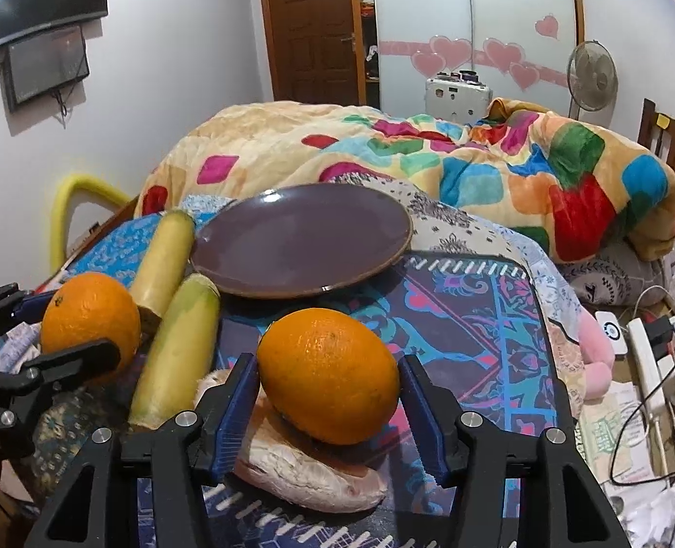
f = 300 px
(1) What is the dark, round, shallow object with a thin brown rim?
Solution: A plate.
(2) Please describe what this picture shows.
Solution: A robotic gripper is positioned around a piece of produce above a patterned surface in a bedroom, with other food items, tableware and a colorfully covered bed nearby.
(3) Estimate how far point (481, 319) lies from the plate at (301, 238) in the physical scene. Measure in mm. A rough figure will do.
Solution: 169mm.
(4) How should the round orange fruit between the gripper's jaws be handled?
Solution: It should be held with gentle, even pressure so that its skin is not bruised and it does not roll away.
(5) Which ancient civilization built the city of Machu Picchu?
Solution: Machu Picchu was built by the Inca civilization.
